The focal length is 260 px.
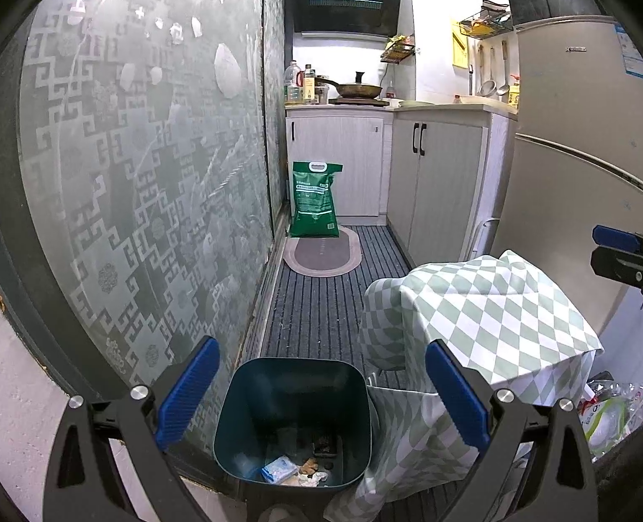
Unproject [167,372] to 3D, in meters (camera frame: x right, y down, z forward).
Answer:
(-0.057, 0.041, 0.077)

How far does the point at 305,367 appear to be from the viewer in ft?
1.379

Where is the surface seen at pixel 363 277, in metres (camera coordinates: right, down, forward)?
(0.185, 0.070, 1.112)

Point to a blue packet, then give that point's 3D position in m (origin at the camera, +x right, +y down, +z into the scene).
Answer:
[279,468], at (-0.093, 0.454, 0.424)

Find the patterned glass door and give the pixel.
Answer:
[134, 199]

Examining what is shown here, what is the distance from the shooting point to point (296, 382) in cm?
43.9

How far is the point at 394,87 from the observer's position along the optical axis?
1.478 metres

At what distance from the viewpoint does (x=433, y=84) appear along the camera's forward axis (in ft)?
3.607

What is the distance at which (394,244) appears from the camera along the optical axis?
1362 mm

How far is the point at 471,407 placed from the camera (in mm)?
65

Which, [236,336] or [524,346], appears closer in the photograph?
[524,346]

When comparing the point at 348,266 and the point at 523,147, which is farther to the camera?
the point at 348,266

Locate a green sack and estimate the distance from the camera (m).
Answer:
(314,203), 1.367 m

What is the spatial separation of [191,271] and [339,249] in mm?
986

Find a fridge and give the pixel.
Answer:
(574, 178)

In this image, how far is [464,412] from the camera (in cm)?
6.9

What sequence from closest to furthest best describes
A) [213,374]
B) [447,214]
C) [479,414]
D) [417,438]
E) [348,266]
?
[479,414] < [213,374] < [417,438] < [447,214] < [348,266]

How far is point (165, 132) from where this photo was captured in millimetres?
271

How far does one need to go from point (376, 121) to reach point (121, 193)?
1.339 m

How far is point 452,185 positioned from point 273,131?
36.20 inches

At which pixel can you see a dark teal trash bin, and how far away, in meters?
(293,413), 0.497 meters

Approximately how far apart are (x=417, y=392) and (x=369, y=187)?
136.1 cm
